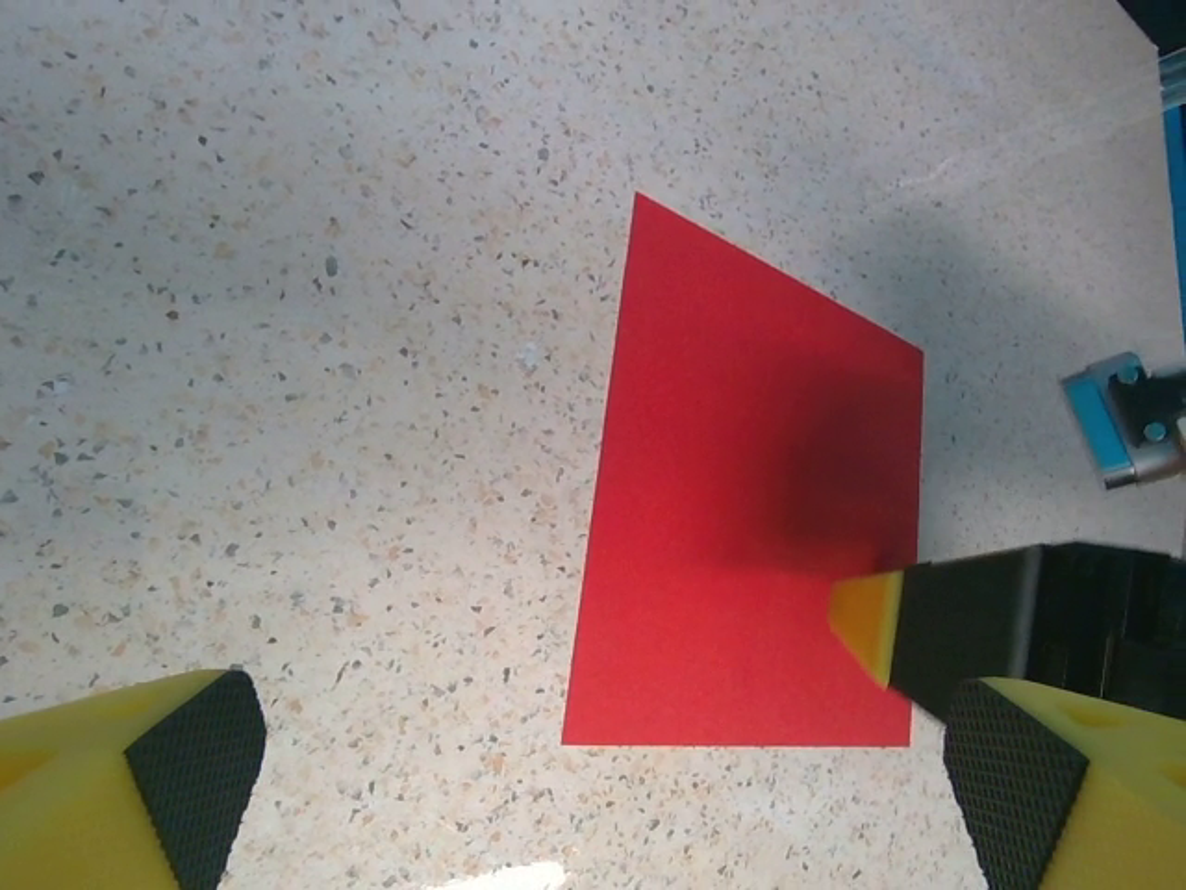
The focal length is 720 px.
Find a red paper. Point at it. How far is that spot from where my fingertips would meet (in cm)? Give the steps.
Where the fingertips would meet: pixel (602, 709), depth ≈ 9.3 cm
Red paper: pixel (760, 473), depth ≈ 28.4 cm
Forward = object depth - fingertip depth = 28.4 - 9.3 = 19.1 cm
Right of the fingertips ≈ 6.5 cm
Down from the fingertips ≈ -2.3 cm
Distance = √(forward² + right² + down²) = √(19.1² + 6.5² + (-2.3)²) = 20.3 cm
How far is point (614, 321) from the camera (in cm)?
24.9
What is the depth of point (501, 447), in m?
0.218
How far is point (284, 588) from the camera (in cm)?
17.8
